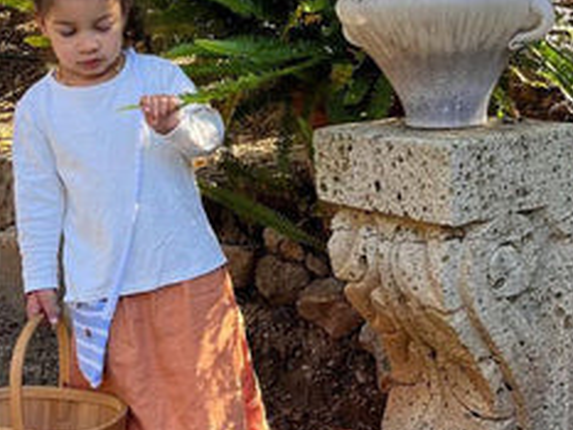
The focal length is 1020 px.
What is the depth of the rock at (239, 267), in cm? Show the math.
Opposite edges: (231, 244), (243, 290)
Physical span ≈ 15.1 cm
Span in pixels = √((243 - 231)² + (290 - 244)²) = 48 px
Depth = focal length × physical span / span in pixels = 1020 × 15.1 / 48 = 320.9 cm
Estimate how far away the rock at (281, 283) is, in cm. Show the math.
Opposite edges: (254, 280), (309, 280)
Physical span ≈ 16.8 cm
Span in pixels = 309 - 254 = 55 px
Depth = focal length × physical span / span in pixels = 1020 × 16.8 / 55 = 311.6 cm
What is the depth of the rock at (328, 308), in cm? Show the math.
Opposite edges: (311, 282), (343, 338)
Physical span ≈ 18.5 cm
Span in pixels = √((343 - 311)² + (338 - 282)²) = 64 px
Depth = focal length × physical span / span in pixels = 1020 × 18.5 / 64 = 294.8 cm
